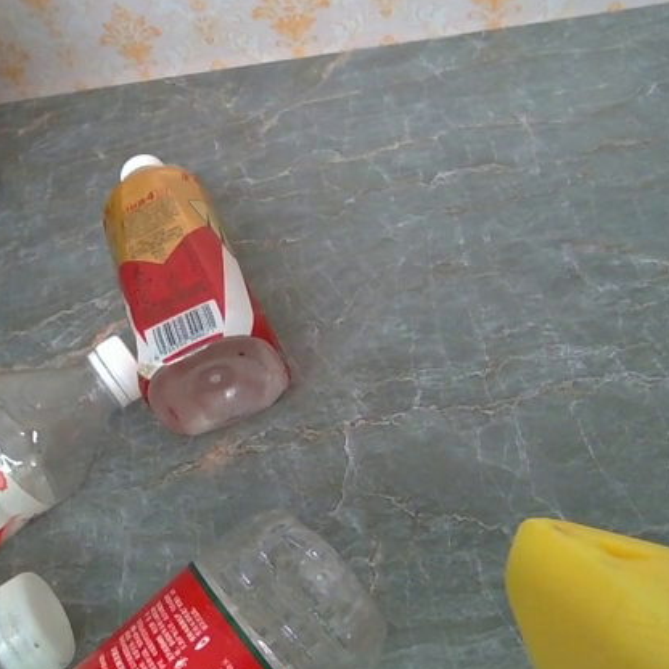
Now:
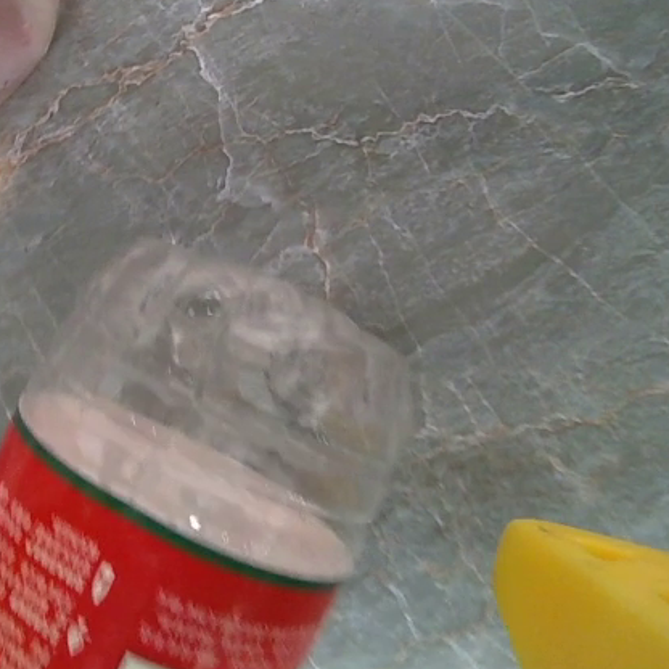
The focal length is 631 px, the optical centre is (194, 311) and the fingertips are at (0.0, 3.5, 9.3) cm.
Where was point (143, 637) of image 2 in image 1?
out of view
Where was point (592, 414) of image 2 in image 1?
out of view
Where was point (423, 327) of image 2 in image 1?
[420, 634]
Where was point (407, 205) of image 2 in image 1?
[432, 560]
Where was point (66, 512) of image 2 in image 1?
[200, 606]
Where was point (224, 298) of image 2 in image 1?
[305, 543]
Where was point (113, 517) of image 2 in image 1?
[219, 615]
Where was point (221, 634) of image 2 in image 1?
out of view
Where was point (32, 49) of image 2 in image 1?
[263, 402]
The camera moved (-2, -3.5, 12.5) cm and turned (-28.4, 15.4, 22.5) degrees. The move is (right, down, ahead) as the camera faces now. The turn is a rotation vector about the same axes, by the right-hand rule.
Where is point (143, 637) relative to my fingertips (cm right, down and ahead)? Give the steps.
In image 1: out of view, so can't triangulate
Depth by eye ≈ 8.8 cm
Right of the camera = (x − centre x) × depth ÷ focal length = (143 − 194) × 8.8 ÷ 631 = -0.7 cm
Down from the camera = (y − centre y) × depth ÷ focal length = (637 − 311) × 8.8 ÷ 631 = 4.5 cm
From the fingertips = (right, down, depth) − fingertips = (-0.7, 4.5, 8.8) − (0.0, 3.5, 9.3) = (-0.7, 1.0, -0.5) cm
Between the fingers? yes
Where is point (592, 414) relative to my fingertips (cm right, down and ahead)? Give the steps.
In image 1: out of view, so can't triangulate
Depth by eye ≈ 12.9 cm
Right of the camera = (x − centre x) × depth ÷ focal length = (592 − 194) × 12.9 ÷ 631 = 8.1 cm
Down from the camera = (y − centre y) × depth ÷ focal length = (414 − 311) × 12.9 ÷ 631 = 2.1 cm
From the fingertips = (right, down, depth) − fingertips = (8.1, 2.1, 12.9) − (0.0, 3.5, 9.3) = (8.1, -1.4, 3.6) cm
Between the fingers? no
